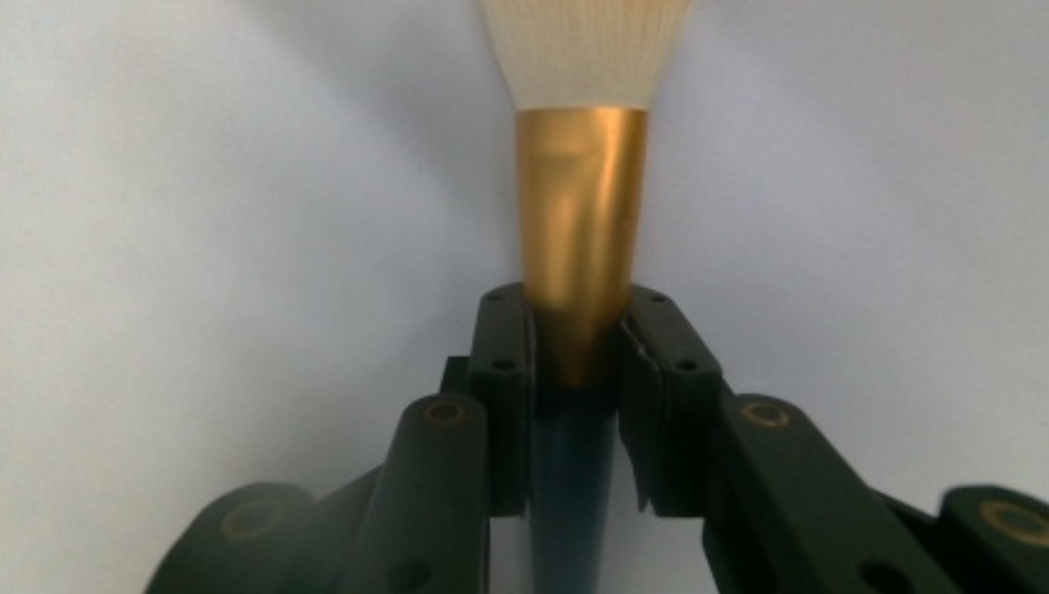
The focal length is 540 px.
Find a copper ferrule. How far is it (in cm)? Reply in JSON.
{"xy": [580, 142], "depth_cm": 6.9}
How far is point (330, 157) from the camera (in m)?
0.101
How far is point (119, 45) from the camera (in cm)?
9.7
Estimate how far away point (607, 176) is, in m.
0.070
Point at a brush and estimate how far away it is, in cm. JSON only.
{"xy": [580, 48], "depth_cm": 6.6}
